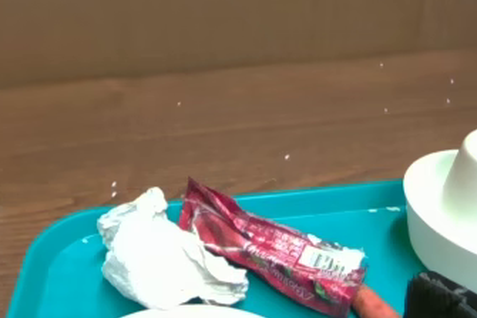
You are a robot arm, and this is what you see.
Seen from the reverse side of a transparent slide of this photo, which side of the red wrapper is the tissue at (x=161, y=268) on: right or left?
Right.

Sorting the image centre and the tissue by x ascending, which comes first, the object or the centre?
The object.

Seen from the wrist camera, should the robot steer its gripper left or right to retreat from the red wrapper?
Left.

